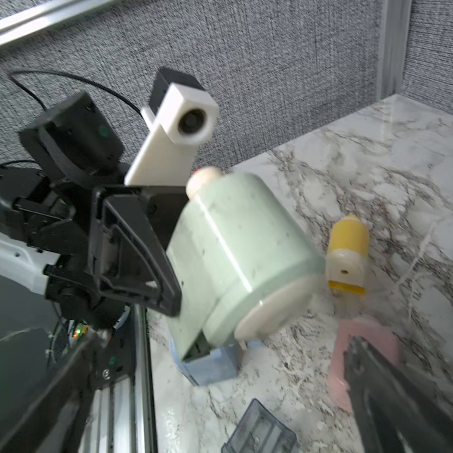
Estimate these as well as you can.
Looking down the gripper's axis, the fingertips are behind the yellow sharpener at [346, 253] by 20.8 centimeters.
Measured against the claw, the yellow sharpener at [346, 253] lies right.
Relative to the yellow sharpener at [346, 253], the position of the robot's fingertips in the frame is lower.
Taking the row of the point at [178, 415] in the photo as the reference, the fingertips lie above it.
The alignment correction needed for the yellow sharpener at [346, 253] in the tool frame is 14.7 centimeters to the right and 11.7 centimeters down.
